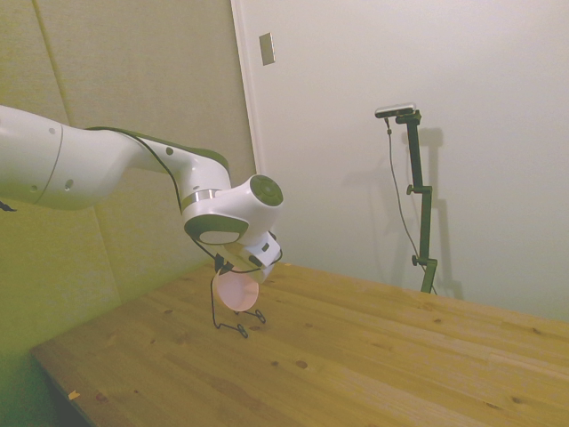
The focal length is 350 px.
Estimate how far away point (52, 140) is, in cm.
41.0
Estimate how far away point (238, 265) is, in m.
0.778
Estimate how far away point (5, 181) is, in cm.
39.1
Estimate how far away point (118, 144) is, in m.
0.497
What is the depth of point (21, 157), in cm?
38.8
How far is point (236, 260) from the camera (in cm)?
77.1
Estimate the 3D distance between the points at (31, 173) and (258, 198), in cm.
31.3
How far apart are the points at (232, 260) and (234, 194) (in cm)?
22.9
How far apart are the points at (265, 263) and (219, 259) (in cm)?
15.7
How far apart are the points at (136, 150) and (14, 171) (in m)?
0.172
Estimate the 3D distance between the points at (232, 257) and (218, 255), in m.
0.054
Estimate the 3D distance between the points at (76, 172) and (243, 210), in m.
0.257
